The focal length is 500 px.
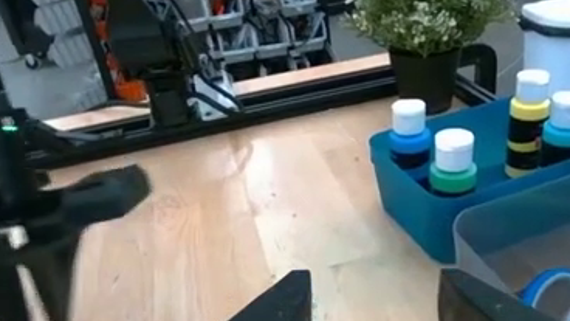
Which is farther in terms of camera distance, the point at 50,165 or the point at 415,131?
the point at 50,165

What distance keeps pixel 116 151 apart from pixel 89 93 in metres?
2.628

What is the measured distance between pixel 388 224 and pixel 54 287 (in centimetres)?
26.4

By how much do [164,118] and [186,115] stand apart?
0.027m

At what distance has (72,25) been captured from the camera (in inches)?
100.40

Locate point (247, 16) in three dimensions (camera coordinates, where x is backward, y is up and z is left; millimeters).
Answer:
(-2232, 614, 156)

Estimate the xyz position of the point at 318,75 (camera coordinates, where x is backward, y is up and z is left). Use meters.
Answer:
(-0.768, 0.127, -0.052)

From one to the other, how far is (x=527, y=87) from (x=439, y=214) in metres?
0.159

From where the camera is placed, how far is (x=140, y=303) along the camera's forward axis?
395 millimetres

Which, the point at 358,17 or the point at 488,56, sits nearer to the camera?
the point at 358,17

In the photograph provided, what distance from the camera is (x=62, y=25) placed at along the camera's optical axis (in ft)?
8.347

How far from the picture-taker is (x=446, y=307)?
0.311 ft

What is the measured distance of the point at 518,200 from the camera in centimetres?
31.4

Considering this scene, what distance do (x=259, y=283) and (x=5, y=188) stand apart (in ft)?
0.624

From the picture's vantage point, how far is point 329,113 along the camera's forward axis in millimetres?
668

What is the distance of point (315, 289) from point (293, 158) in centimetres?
21.8

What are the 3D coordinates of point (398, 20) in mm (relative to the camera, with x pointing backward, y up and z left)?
(-531, 145, -121)

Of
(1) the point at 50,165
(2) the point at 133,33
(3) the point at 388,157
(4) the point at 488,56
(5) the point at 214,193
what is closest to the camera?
(3) the point at 388,157

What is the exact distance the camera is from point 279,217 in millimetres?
471

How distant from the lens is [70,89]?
10.948ft

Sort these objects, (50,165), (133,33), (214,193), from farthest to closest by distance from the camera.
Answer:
(50,165) → (133,33) → (214,193)

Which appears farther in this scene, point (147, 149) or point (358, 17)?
point (147, 149)

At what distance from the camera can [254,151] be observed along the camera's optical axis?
0.605 meters
